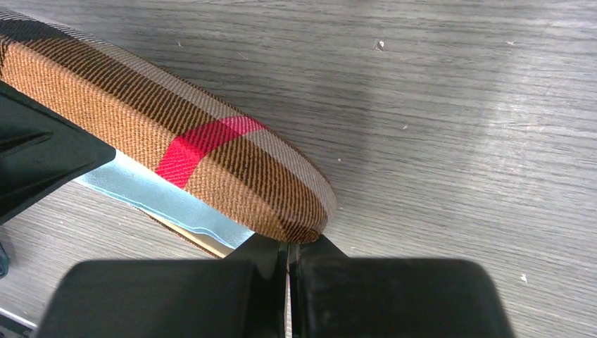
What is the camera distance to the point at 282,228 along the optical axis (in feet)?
0.295

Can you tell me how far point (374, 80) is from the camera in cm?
12.7

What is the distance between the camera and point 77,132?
14.0cm

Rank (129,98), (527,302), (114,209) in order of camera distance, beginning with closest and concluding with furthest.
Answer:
(129,98) < (527,302) < (114,209)

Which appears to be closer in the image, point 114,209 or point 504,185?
point 504,185

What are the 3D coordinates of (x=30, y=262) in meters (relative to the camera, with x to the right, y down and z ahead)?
(-0.247, 0.084, 0.281)

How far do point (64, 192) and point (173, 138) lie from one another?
0.197m

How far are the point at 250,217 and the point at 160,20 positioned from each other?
118 mm

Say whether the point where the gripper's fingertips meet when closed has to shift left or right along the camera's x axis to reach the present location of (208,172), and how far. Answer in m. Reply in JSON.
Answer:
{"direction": "left", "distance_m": 0.022}

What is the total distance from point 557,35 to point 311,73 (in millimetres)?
88

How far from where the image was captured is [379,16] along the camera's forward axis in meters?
0.118

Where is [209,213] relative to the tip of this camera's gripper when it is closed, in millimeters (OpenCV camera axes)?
(-41, 3, 8)

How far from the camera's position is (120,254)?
23.1 centimetres

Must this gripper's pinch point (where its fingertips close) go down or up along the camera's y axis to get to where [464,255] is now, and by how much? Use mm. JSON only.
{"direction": "down", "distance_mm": 21}

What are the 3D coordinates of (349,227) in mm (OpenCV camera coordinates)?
(28, 28, 157)

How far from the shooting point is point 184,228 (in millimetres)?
162

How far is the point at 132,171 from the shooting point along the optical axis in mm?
169

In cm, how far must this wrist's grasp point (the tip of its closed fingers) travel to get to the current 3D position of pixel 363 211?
3.7

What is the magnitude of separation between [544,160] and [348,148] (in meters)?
0.077

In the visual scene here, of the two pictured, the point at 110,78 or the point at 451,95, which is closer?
the point at 110,78

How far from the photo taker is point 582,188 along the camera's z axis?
0.117 meters

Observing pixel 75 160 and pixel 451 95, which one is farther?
pixel 75 160

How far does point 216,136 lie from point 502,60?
0.106m

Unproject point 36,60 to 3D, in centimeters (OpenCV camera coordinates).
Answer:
(-7.4, -3.2, 8.7)

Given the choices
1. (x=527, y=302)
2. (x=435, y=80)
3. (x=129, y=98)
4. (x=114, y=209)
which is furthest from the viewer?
(x=114, y=209)

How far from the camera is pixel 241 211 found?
89mm

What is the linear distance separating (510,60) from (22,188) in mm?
196
